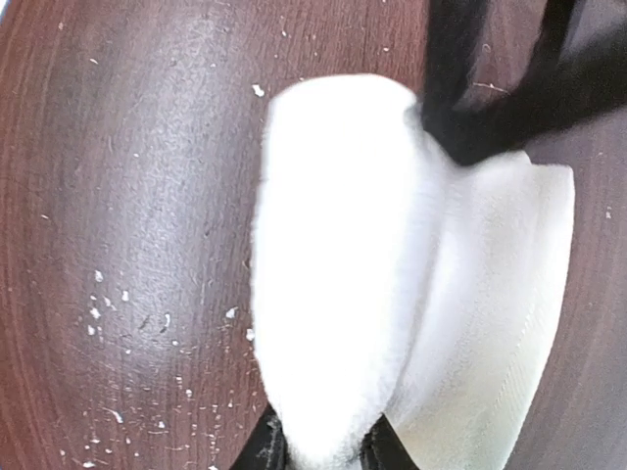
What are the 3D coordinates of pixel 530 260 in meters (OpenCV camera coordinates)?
(0.084, 0.011, 0.113)

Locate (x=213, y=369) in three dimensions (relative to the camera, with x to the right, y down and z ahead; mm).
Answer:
(-38, 49, 109)

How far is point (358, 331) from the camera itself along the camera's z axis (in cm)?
9.9

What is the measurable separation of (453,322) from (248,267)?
75 millimetres

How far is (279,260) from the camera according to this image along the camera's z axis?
0.10 m

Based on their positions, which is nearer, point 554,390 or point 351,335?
point 351,335

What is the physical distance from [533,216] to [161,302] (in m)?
0.14

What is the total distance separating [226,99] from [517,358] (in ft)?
0.50

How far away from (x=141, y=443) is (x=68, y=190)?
109 millimetres

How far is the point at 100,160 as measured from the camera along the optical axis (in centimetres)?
10.2

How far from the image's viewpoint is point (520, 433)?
0.12 m

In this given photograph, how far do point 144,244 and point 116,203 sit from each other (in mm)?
19

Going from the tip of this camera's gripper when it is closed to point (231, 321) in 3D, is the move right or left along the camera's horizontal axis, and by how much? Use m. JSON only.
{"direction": "left", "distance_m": 0.031}

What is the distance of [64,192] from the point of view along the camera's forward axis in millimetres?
101

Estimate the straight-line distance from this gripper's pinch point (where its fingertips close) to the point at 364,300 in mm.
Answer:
37

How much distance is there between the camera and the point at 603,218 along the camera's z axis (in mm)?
114

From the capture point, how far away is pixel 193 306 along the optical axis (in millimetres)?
107

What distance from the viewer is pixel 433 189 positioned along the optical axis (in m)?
0.10

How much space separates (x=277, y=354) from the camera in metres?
0.11

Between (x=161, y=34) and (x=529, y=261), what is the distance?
0.17 metres

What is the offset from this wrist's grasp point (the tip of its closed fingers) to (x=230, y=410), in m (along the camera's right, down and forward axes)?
(-0.035, 0.012, 0.018)

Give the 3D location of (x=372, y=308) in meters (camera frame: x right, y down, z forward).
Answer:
(0.017, 0.023, 0.099)

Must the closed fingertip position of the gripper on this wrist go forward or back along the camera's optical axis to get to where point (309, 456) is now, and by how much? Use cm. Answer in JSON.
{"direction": "back", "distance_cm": 2.7}
